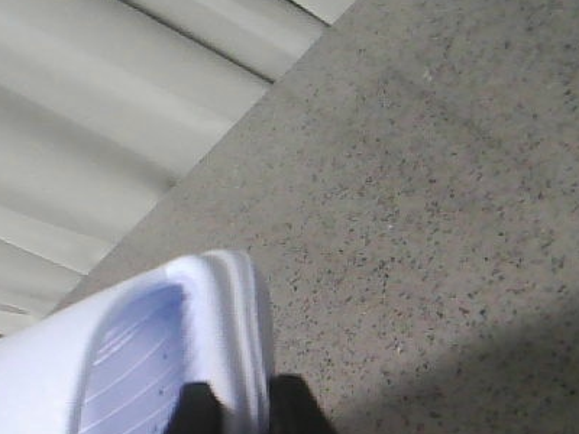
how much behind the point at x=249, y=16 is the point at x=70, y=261 Looks like 9.7 inches.
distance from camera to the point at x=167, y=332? That's 6.5 inches.
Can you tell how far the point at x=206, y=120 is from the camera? Close to 25.5 inches.
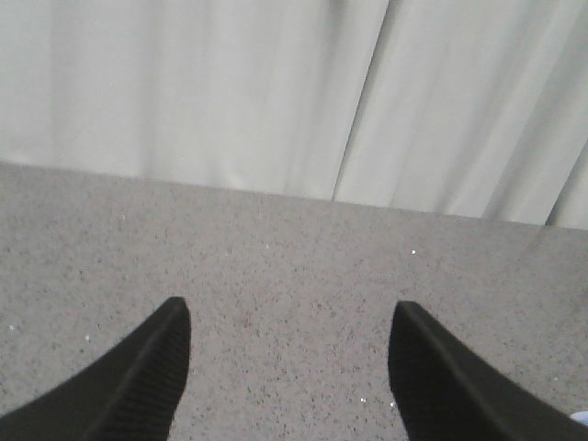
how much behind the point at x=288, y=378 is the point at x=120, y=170 Looks like 7.8 inches.
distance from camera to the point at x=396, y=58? That's 21.9 inches.
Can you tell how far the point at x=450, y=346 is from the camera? Close to 3.6 inches.
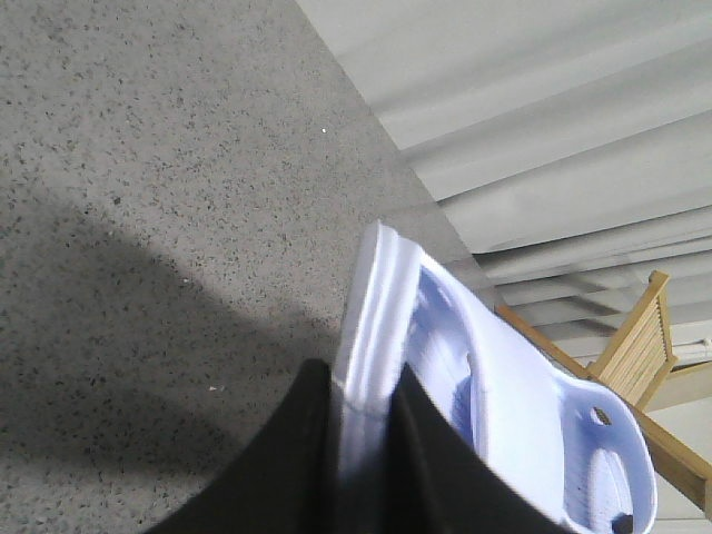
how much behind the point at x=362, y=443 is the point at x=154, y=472 Looks like 6.6 inches.
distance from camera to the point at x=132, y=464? That's 9.9 inches.
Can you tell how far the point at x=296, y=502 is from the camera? Close to 2.6 inches.
